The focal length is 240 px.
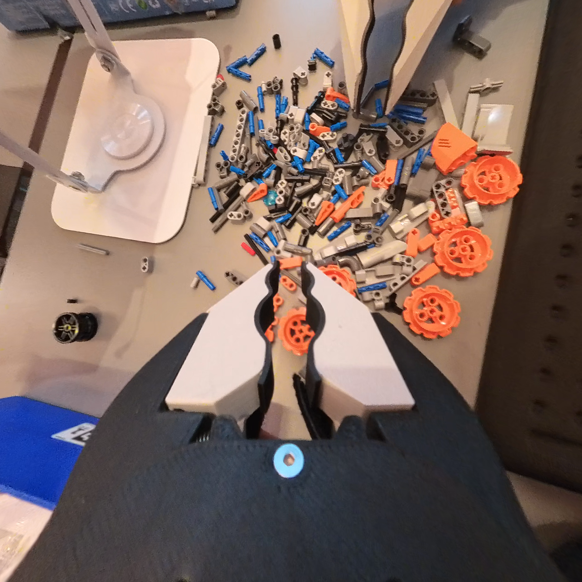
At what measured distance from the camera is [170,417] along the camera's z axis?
0.06 metres

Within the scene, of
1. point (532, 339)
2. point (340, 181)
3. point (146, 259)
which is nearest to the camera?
point (532, 339)

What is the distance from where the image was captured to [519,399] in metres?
0.17

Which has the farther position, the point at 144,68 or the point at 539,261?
the point at 144,68

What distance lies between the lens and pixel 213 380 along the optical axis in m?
0.07

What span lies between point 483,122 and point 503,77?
0.05 metres

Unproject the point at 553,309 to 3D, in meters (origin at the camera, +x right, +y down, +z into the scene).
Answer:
(0.179, 0.013, 0.166)

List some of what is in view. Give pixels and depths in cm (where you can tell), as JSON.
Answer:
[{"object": "white tray", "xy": [188, 157], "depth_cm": 25.1}, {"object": "black wheel hub", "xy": [75, 327], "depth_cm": 23.8}, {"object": "blue box", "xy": [38, 441], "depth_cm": 18.5}, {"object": "small orange beam", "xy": [291, 262], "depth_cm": 21.6}, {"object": "orange wheel", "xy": [297, 330], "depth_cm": 20.6}, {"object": "clear disc", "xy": [132, 132]}]

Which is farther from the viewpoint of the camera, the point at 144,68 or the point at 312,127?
the point at 144,68

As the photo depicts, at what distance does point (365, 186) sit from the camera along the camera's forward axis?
0.22 meters

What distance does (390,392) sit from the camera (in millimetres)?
66

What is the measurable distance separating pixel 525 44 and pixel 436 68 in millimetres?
69

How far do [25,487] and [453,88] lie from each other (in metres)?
0.41

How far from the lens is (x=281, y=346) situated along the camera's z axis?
0.22 metres

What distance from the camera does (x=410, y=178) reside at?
21.1 centimetres

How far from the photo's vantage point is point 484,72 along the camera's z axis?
208 millimetres

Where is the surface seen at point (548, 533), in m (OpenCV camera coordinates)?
(0.180, 0.170, 0.171)

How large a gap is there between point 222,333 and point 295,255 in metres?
0.15
